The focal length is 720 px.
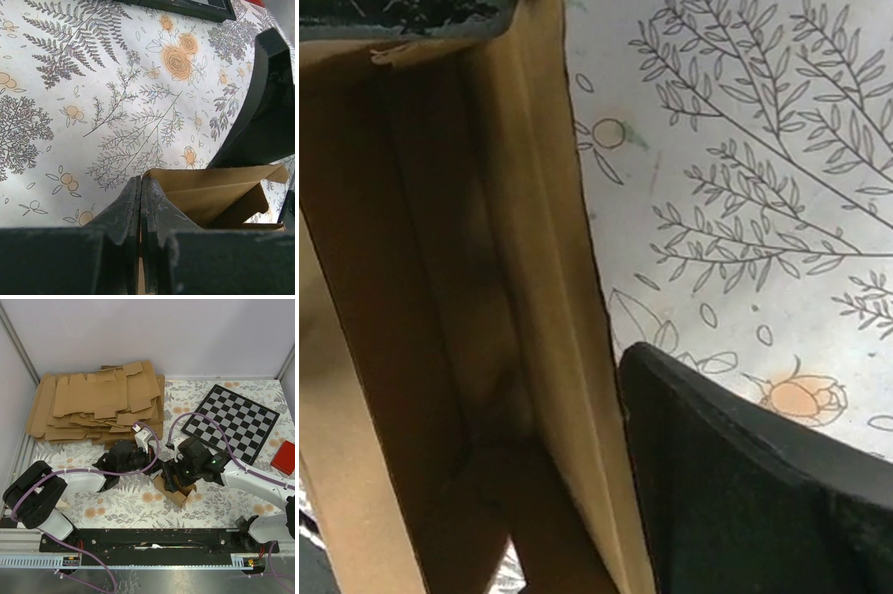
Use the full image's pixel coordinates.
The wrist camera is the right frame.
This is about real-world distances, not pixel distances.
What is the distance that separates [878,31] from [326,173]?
131mm

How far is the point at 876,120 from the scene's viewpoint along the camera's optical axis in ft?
0.62

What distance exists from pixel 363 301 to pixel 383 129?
4.3 centimetres

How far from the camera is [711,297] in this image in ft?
0.68

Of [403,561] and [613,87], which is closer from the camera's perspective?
[403,561]

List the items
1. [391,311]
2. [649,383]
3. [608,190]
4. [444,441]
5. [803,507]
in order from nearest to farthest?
[803,507] < [649,383] < [391,311] < [444,441] < [608,190]

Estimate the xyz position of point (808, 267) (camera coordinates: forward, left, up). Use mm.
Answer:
(202, -54, 8)

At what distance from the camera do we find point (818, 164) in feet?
0.63

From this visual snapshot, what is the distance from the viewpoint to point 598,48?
188mm

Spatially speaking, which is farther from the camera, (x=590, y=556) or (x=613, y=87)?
(x=613, y=87)

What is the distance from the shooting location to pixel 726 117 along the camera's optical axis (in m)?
0.19

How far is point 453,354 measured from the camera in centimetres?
18.5

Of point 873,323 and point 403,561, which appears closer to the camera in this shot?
point 403,561

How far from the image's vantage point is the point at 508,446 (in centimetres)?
19.7

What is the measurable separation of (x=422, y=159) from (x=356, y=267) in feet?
0.13

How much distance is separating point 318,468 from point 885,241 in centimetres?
14.8

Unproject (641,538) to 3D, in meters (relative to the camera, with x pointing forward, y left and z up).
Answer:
(0.136, -0.008, -0.044)

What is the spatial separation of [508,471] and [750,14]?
0.423 ft

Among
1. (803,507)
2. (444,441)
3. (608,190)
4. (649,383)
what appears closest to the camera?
(803,507)

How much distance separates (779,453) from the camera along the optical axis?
3.65 inches

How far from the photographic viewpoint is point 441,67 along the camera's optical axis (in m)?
0.16

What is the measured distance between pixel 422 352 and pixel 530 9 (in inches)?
3.70

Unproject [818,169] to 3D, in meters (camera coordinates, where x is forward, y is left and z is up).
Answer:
(0.193, -0.054, 0.032)
